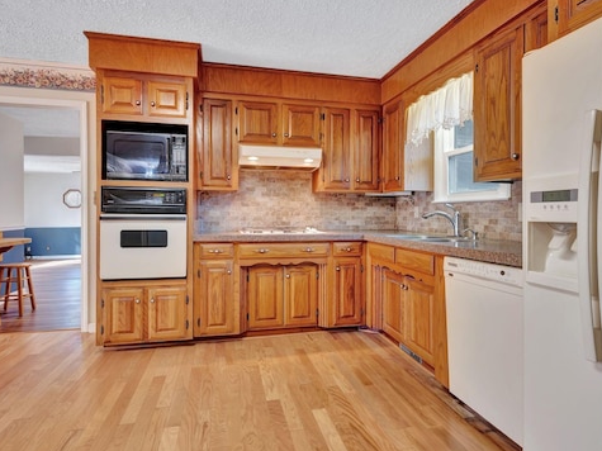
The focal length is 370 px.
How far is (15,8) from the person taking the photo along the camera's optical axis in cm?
244

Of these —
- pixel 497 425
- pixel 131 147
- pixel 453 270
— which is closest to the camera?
pixel 497 425

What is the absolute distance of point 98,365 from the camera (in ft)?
9.14

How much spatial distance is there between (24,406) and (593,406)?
9.02 feet

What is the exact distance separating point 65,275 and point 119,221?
5.03 m

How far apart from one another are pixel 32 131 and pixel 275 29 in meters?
5.43

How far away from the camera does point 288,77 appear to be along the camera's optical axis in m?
3.46

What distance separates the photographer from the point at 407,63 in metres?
3.15

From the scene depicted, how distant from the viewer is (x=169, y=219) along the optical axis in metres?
3.08

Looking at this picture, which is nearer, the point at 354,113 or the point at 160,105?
the point at 160,105

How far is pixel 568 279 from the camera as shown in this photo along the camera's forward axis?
1253 mm

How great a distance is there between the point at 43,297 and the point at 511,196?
582cm

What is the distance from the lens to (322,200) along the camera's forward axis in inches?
156

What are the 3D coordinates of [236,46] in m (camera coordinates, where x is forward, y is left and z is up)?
(2.95, 0.52, 1.46)

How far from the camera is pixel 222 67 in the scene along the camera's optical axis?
132 inches

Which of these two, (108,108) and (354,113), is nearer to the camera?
(108,108)

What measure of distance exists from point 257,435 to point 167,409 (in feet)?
1.93

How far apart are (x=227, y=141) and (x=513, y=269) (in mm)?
2615

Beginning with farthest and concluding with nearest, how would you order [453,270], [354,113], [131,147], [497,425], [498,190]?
[354,113]
[131,147]
[498,190]
[453,270]
[497,425]

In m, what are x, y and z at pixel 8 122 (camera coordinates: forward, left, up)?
(5.11, 3.98, 1.42)

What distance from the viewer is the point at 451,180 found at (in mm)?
3147

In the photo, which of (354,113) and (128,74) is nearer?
(128,74)

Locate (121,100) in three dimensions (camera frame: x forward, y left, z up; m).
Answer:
(2.98, 1.44, 1.01)
